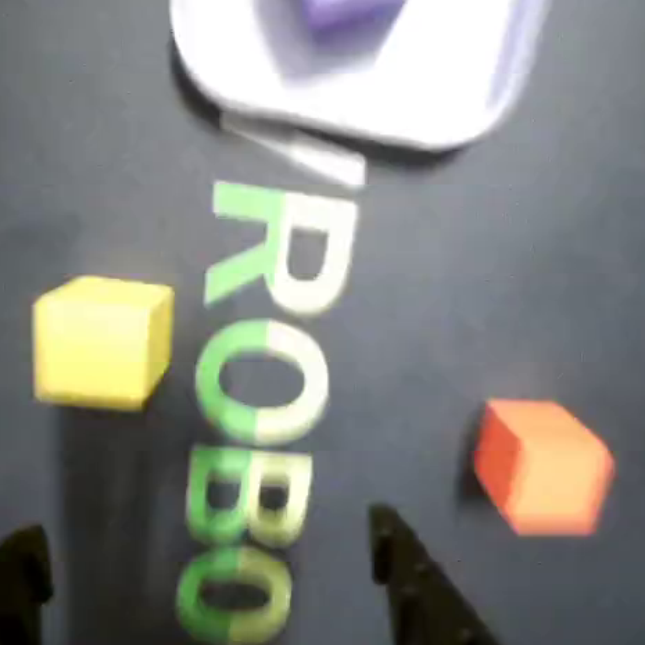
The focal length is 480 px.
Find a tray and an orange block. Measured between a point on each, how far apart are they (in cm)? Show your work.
Tray: pixel (447, 110), depth ≈ 12.1 cm
Orange block: pixel (541, 466), depth ≈ 12.7 cm
Gap across the image ≈ 9.5 cm
Depth gap = 12.7 - 12.1 = 0.6 cm
Distance = √(gap across the image² + depth gap²) = √(9.5² + 0.6²) = 9.5 cm
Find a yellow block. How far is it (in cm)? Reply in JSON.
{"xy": [100, 339], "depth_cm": 11.2}
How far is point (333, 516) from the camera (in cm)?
16.2
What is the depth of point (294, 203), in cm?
12.8
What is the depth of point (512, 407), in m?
0.148
